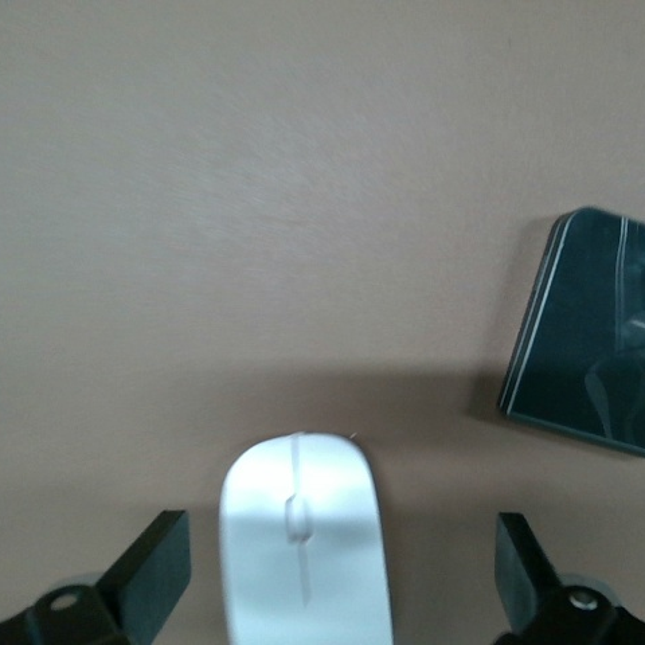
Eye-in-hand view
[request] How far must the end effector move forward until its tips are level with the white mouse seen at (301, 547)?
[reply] About 2.5 cm.
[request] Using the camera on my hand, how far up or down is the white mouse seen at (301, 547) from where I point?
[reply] 2.1 cm down in the wrist view.
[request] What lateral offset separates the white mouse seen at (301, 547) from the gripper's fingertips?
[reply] Maybe 1.7 cm to the left.
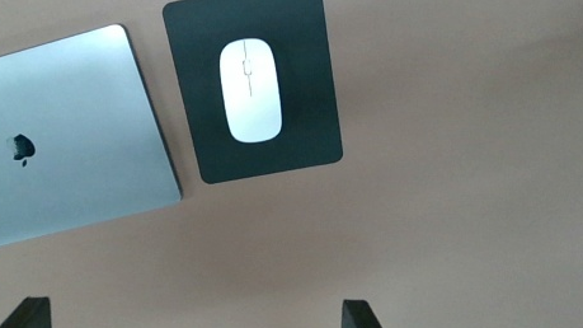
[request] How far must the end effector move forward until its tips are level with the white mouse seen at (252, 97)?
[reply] About 35.1 cm.
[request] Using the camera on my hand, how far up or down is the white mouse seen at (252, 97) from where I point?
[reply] 6.0 cm up in the wrist view.
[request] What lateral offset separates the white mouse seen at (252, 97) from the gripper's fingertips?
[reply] Maybe 3.4 cm to the right.
